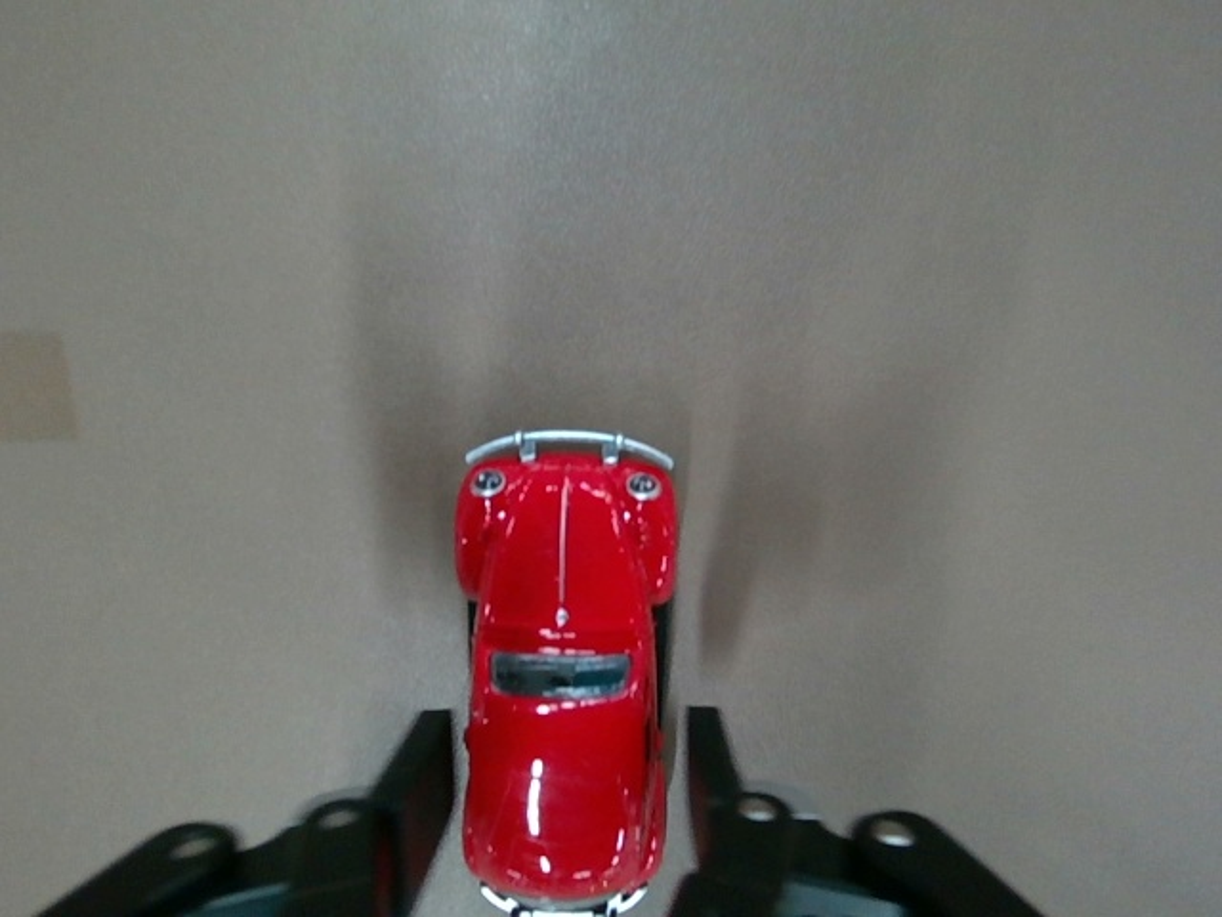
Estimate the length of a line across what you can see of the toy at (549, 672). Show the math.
Real size ≈ 3.7 cm
Edges: (472, 672), (663, 672)
Size in the image = 663 - 472 = 191 px
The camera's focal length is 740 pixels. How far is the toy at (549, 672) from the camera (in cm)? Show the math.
Distance = focal length * real size / size in the image = 740 * 3.7 / 191 = 14.3 cm
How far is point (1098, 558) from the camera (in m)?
0.171
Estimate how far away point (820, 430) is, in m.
0.164
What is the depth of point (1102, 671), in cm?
17.7
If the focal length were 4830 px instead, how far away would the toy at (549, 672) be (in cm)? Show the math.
Distance = focal length * real size / size in the image = 4830 * 3.7 / 191 = 93.6 cm
